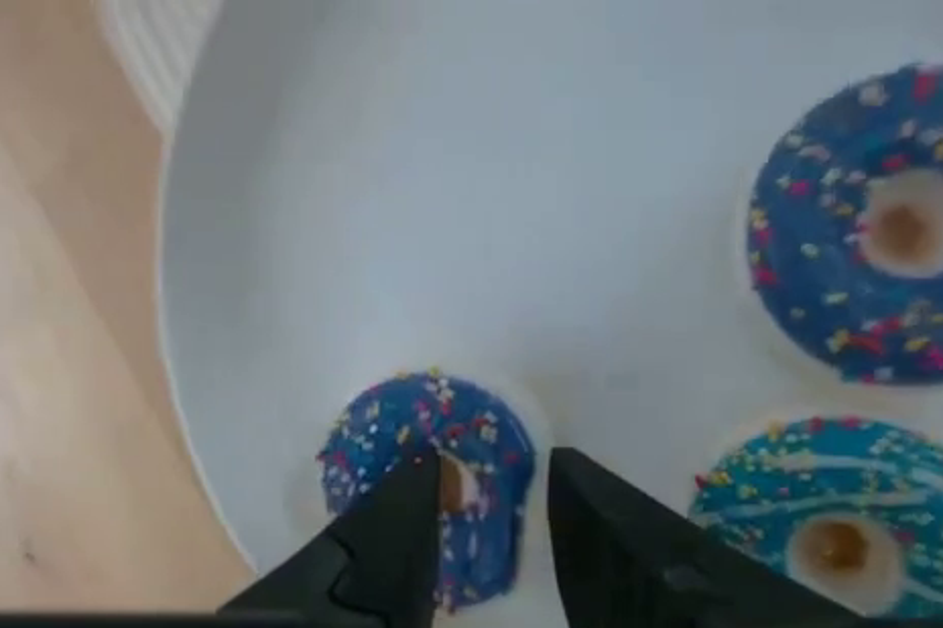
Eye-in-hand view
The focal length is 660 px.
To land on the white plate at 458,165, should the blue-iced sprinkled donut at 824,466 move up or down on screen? up
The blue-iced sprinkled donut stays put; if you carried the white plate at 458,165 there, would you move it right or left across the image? right
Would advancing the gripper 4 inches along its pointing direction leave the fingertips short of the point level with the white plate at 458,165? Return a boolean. false
